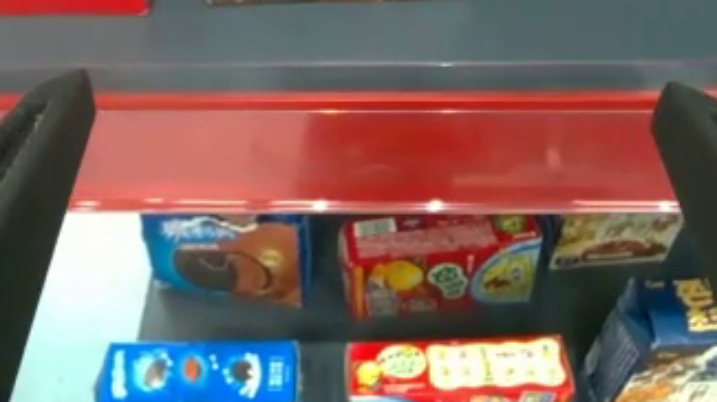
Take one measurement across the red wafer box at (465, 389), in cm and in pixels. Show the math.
True span ≈ 13.8 cm
Edges: (349, 393), (572, 386)
Span in the image = sqrt((572 - 349)^2 + (393 - 386)^2) = 223 px
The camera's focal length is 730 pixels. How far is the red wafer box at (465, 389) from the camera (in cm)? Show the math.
Distance = focal length * true span / span in the image = 730 * 13.8 / 223 = 45.2 cm
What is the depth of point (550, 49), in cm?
21.1
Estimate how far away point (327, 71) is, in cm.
21.1
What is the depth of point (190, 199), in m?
0.220
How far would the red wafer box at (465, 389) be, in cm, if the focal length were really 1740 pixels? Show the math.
Distance = focal length * true span / span in the image = 1740 * 13.8 / 223 = 107.7 cm
